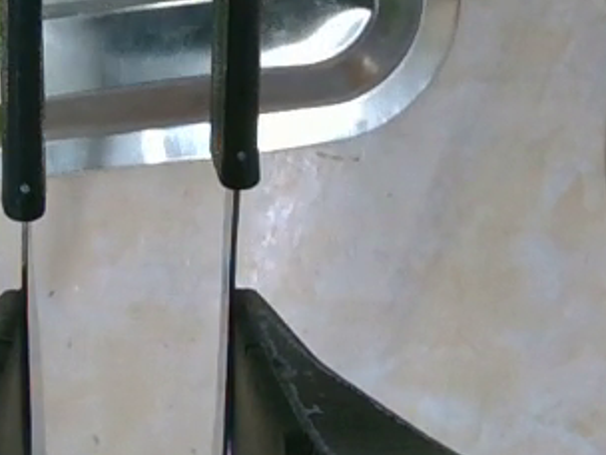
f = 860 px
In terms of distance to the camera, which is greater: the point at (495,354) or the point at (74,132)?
the point at (495,354)
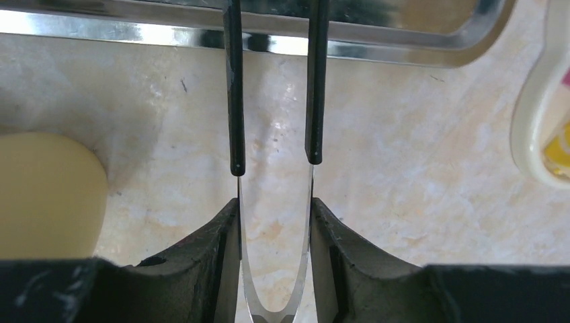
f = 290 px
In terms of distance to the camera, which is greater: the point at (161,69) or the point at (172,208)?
the point at (172,208)
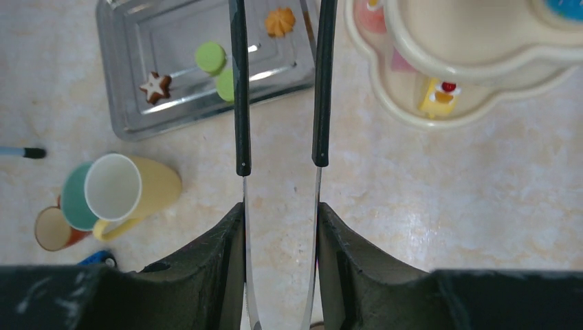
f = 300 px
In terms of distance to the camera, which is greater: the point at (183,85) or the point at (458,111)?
the point at (183,85)
